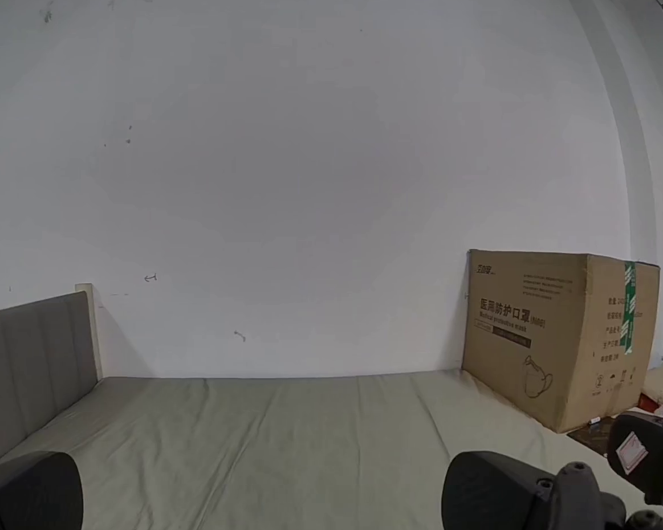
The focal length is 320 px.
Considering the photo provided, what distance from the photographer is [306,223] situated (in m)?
1.164

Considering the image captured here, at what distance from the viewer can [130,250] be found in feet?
3.392

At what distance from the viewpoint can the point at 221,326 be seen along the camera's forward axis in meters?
1.110

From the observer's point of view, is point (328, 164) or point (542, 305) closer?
point (542, 305)

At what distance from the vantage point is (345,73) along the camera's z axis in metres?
1.172

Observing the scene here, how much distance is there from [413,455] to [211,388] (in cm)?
69.0

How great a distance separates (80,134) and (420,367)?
168.9 cm

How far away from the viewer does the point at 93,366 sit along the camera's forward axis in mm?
919

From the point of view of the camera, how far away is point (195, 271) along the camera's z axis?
1087 millimetres

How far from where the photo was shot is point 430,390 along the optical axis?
1.061m

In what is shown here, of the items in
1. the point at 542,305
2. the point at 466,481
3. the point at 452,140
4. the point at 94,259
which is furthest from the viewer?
the point at 452,140

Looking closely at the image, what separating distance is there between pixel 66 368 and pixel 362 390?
3.274 feet

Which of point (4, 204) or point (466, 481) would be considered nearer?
point (466, 481)

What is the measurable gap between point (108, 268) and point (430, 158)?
132.2cm

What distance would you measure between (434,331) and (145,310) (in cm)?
113.8

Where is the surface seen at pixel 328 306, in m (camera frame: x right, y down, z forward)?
(-0.009, 0.151, 1.188)

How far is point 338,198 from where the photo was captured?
1.184m

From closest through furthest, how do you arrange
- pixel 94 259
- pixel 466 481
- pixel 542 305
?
pixel 466 481
pixel 542 305
pixel 94 259

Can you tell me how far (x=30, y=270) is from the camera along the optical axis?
3.072 feet

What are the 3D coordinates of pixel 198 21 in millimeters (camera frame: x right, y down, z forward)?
(-483, -1054, 1050)

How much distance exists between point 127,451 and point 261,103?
1207 mm

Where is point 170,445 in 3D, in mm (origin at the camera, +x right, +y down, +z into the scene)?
(-372, 431, 621)

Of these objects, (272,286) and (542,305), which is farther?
(272,286)
